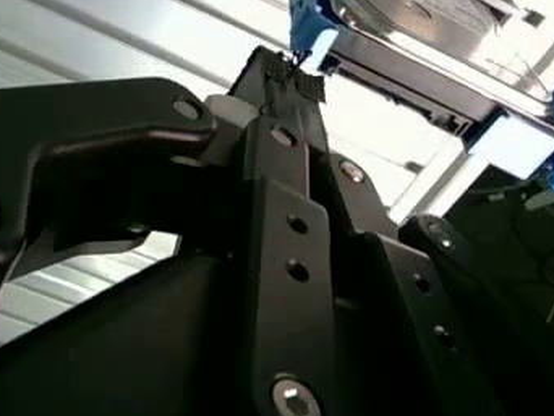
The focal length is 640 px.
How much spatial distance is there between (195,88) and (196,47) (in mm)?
28

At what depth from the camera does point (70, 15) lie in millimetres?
359

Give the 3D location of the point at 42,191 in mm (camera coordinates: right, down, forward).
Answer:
(-34, -2, 90)

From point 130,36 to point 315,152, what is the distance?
10.60 inches

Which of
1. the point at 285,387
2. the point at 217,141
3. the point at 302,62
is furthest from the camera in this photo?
the point at 302,62

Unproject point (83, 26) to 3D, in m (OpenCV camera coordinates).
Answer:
(-0.115, -0.107, 0.364)

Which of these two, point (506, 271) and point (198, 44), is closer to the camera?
point (198, 44)

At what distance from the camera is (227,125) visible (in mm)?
127

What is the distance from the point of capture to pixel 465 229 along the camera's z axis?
1.52 metres

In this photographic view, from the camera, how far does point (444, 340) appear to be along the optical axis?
91 mm

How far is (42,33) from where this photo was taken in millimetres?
366

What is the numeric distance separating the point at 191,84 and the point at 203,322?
32.5cm

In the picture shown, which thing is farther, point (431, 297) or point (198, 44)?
point (198, 44)

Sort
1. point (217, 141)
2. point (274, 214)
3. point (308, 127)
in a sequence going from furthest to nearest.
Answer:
point (308, 127)
point (217, 141)
point (274, 214)

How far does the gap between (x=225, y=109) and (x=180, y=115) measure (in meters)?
0.02

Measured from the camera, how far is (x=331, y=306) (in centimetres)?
8.4

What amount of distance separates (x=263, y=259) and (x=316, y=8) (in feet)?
0.47

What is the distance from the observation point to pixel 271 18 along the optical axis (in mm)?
363

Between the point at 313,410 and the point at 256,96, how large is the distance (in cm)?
9.3

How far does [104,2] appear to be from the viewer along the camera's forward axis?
1.163 ft

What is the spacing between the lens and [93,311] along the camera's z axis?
0.242 ft

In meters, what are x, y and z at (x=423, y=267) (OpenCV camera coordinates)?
(0.023, 0.009, 0.104)

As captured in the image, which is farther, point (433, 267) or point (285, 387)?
point (433, 267)
